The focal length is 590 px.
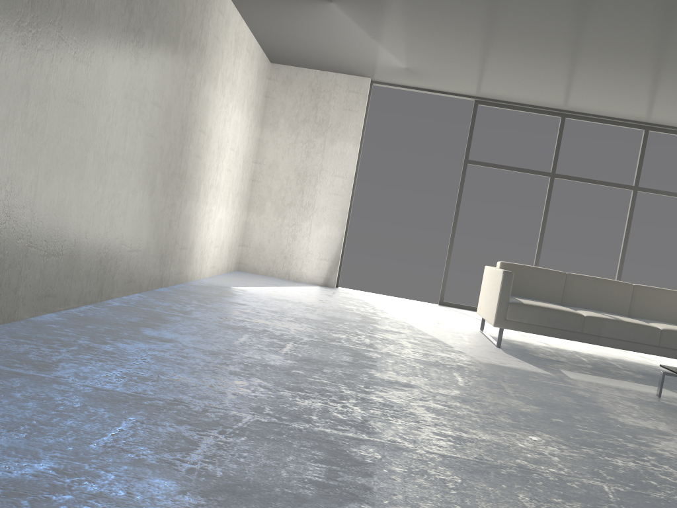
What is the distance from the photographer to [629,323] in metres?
4.41

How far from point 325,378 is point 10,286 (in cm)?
151

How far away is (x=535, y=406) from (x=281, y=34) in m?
4.44

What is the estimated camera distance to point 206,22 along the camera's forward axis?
461cm

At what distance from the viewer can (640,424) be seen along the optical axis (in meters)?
2.84

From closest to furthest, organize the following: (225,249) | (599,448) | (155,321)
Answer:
(599,448) → (155,321) → (225,249)

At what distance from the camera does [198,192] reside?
510cm

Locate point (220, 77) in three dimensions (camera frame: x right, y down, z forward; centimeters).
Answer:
(-104, -156, 518)

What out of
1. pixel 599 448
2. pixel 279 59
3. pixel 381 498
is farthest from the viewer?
pixel 279 59

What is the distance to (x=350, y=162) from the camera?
690 cm

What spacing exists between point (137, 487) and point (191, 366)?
1.13 metres

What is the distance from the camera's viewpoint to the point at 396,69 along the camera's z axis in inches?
249

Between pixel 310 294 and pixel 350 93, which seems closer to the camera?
pixel 310 294

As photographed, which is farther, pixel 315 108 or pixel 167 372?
pixel 315 108

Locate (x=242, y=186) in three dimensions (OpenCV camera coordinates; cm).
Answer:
(-108, -76, 660)

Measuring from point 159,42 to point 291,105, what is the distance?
3200 millimetres

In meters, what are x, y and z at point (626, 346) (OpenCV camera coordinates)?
(2.17, 0.70, 4.42)

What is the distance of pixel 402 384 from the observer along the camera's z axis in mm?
2828

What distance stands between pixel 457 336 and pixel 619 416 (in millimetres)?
1855

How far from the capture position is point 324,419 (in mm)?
2120

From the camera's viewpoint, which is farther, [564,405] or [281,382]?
[564,405]

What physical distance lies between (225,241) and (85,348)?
3.82 metres

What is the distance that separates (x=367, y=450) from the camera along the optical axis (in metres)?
1.88
